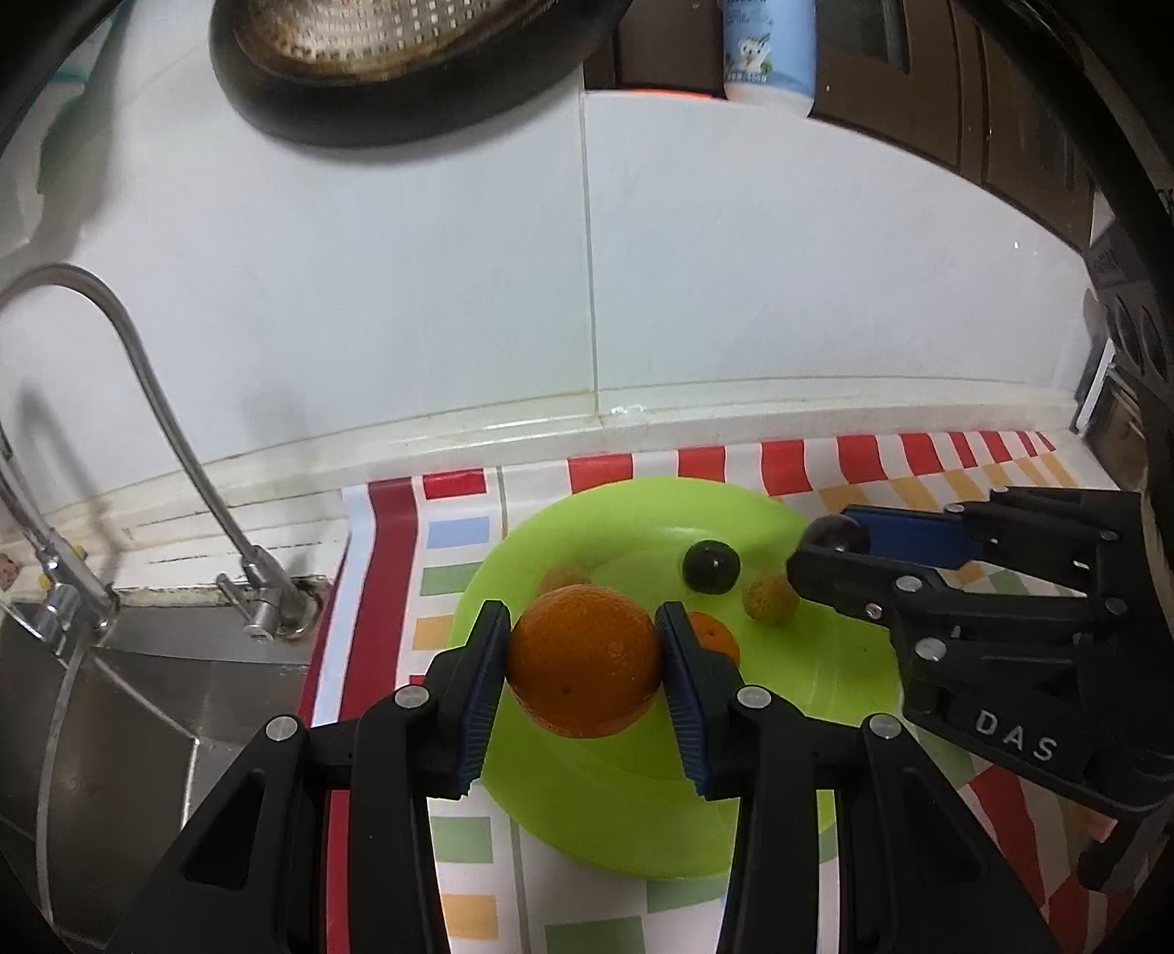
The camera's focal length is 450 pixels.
**If they were matching objects, which would take up more pixels in this wrist-camera shot, the dark round fruit @ column 710, row 567 or the large orange @ column 584, row 659?**
the large orange

**To find the green plate @ column 844, row 705 in a copy of this photo rotated 180 degrees, should you look on the right or left?**
left

